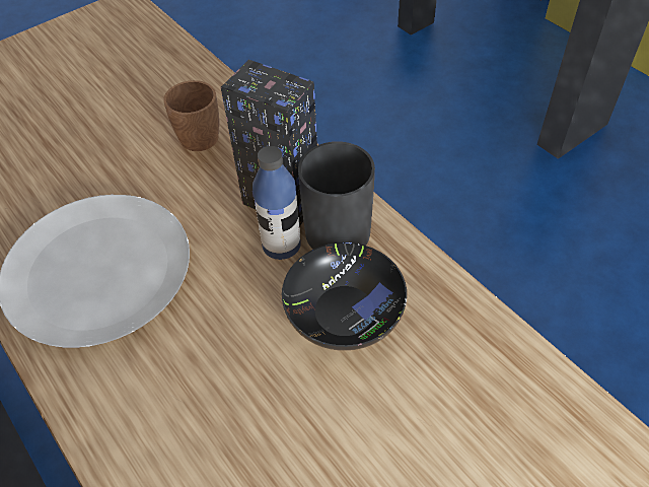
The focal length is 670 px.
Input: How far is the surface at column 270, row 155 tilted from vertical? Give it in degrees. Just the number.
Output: 90
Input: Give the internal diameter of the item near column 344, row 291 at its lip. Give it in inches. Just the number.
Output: 6.0
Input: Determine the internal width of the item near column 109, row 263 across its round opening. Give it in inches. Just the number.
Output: 10.0
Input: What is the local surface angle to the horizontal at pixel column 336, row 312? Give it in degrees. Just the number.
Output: 0
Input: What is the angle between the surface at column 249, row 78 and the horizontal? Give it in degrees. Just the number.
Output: 0
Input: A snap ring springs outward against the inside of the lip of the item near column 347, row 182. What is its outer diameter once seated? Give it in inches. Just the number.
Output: 3.6
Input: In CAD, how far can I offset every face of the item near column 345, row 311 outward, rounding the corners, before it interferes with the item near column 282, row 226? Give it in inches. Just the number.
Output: 1.5
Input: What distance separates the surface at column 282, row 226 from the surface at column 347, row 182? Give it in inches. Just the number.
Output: 4.9
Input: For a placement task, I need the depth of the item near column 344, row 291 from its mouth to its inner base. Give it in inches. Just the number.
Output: 1.7
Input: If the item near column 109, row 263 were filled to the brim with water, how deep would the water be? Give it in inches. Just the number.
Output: 0.6
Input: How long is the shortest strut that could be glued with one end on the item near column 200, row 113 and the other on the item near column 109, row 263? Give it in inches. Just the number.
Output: 4.8
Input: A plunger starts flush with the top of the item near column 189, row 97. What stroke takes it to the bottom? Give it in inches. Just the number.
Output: 3.2
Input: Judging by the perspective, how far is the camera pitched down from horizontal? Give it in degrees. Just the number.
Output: 52
